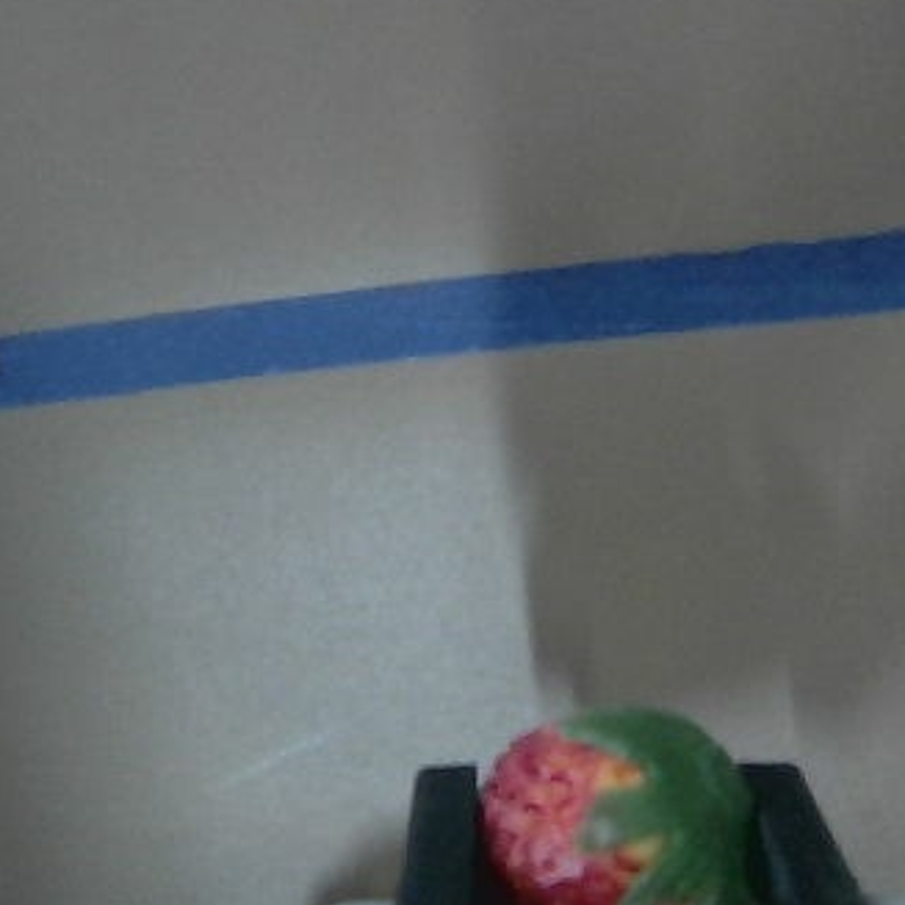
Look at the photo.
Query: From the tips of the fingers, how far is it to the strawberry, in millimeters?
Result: 20 mm
